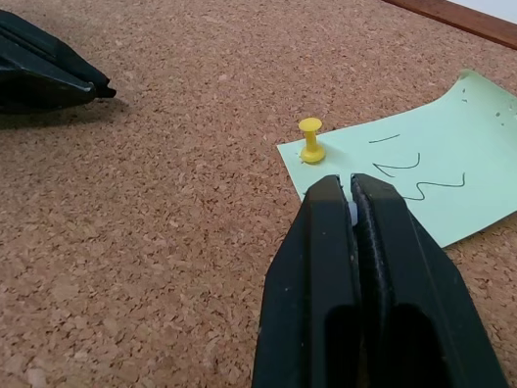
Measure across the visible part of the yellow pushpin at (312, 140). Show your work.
Actual span: about 1.4 cm
Edges: (311, 117), (313, 163)
Span in pixels = sqrt((313 - 311)^2 + (163 - 117)^2) = 46 px
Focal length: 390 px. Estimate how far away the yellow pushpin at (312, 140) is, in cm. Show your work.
Distance = focal length * actual span / span in pixels = 390 * 1.4 / 46 = 11.9 cm
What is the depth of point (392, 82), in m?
0.144
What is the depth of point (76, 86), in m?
0.114
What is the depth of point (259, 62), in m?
0.151
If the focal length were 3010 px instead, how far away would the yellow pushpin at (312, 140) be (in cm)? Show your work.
Distance = focal length * actual span / span in pixels = 3010 * 1.4 / 46 = 91.6 cm
